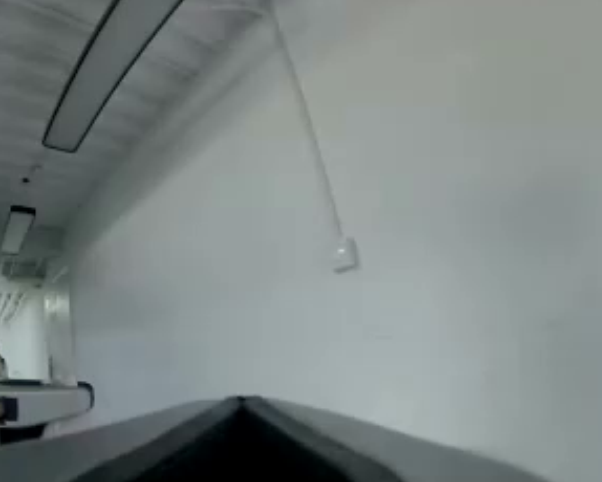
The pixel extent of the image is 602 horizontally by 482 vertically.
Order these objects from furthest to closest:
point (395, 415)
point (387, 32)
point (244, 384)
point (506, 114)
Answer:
1. point (244, 384)
2. point (387, 32)
3. point (395, 415)
4. point (506, 114)

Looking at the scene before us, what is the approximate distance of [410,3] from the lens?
89.6 centimetres

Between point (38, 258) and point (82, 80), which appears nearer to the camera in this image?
point (82, 80)

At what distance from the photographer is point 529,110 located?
0.697 m

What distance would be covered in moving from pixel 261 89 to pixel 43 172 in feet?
6.443

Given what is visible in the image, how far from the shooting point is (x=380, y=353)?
868mm

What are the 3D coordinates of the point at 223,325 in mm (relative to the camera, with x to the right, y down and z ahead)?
(-311, 350, 1240)

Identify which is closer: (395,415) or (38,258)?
(395,415)

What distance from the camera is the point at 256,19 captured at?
4.346 ft

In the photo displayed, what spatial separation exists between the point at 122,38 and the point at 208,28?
0.572 metres

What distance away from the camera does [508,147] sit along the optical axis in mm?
728

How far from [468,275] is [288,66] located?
998mm

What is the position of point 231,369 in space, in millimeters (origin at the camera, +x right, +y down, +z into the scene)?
(-265, 517, 1188)

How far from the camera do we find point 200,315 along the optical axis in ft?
4.382

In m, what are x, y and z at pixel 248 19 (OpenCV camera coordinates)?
(-0.227, -1.096, 1.363)

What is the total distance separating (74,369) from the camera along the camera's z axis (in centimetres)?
233.2

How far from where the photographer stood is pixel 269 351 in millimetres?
1092

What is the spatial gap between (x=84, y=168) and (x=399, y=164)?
7.575 feet

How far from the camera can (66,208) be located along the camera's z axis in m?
2.562

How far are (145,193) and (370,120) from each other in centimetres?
141.1

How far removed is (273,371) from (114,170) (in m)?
1.984

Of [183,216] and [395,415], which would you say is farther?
[183,216]

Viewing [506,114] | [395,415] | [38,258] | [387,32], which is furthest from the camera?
[38,258]
